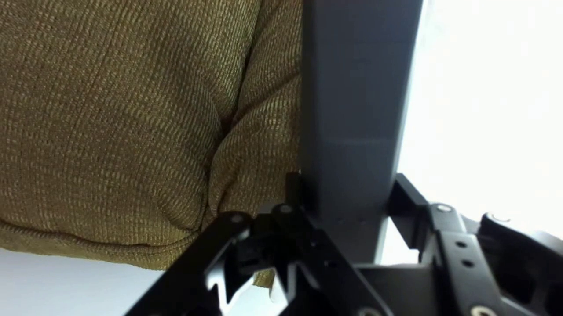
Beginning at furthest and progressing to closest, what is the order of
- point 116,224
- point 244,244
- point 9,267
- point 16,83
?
point 9,267 → point 116,224 → point 16,83 → point 244,244

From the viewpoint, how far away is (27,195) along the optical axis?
25.6 cm

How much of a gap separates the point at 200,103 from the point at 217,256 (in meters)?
0.171

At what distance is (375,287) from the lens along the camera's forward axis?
88 millimetres

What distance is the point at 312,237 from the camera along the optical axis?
0.327ft

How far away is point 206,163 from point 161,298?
18.3cm

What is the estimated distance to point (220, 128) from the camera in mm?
260

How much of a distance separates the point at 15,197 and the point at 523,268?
0.331 meters

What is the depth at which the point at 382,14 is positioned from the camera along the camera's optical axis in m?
0.110

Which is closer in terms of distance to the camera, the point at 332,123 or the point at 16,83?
the point at 332,123

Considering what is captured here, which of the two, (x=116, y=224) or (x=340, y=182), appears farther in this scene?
(x=116, y=224)

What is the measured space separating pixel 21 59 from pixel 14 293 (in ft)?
1.077

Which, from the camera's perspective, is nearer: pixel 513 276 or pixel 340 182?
pixel 513 276

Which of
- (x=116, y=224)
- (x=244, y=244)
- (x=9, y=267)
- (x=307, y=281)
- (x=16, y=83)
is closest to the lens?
(x=307, y=281)

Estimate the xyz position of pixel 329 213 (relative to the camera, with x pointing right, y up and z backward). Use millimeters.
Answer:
(21, -26, -152)

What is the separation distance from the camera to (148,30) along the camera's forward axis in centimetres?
23.0

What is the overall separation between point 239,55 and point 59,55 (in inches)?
4.95

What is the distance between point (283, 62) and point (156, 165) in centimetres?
12.2

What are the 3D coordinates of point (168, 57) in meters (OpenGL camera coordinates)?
(-0.085, 0.074, -0.235)

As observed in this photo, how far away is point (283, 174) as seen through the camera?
0.732ft

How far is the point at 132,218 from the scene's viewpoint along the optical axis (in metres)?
0.263

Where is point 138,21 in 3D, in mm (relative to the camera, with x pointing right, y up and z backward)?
(-103, 97, -228)

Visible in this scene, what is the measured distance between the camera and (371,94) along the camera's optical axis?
0.125 meters
